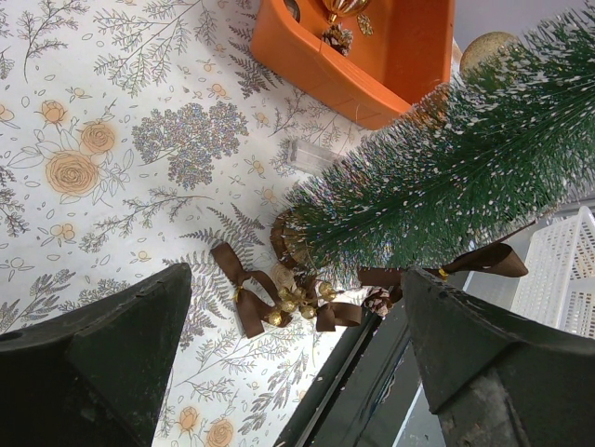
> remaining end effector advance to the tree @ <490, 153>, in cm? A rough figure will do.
6 cm
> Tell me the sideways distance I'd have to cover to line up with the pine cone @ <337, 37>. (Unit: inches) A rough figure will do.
Right: 2 in
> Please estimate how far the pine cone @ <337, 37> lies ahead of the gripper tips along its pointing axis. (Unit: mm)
411 mm
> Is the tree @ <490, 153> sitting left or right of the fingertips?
Right
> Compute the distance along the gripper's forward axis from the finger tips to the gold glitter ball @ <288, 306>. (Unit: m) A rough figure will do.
0.09 m
